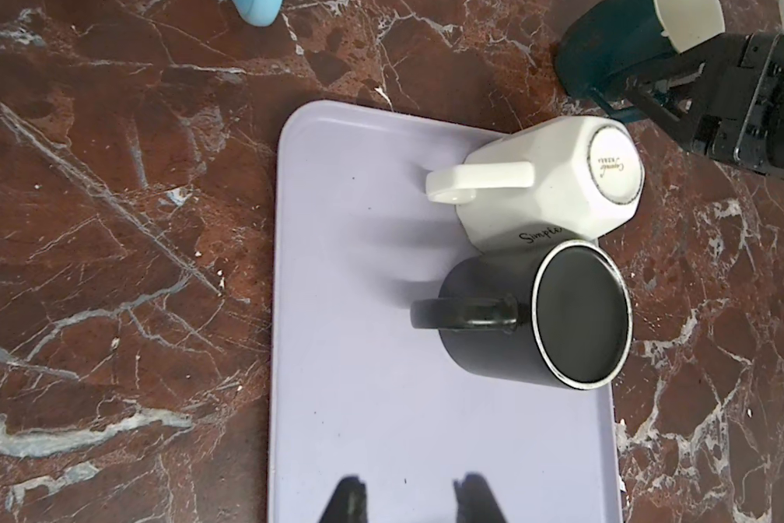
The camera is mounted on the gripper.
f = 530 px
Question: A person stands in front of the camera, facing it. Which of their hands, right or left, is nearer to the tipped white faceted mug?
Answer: left

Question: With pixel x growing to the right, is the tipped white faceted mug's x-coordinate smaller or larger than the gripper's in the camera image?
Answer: larger

